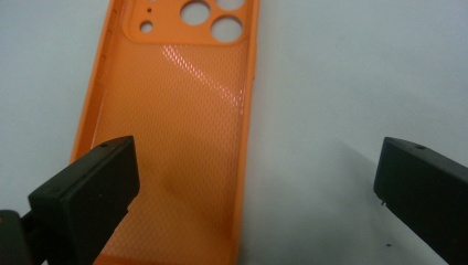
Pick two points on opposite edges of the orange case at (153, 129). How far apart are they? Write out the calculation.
Real size ≈ 7.8 cm
Opposite edges: (79, 123), (246, 138)
Size in the image = sqrt((246 - 79)^2 + (138 - 123)^2) = 168 px
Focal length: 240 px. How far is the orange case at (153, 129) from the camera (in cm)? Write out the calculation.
Distance from the camera = focal length * real size / size in the image = 240 * 7.8 / 168 = 11.1 cm
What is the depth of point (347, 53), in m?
0.120
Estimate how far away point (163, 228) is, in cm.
10.4
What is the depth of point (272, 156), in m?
0.109
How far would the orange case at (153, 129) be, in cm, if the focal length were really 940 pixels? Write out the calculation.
Distance from the camera = focal length * real size / size in the image = 940 * 7.8 / 168 = 43.6 cm
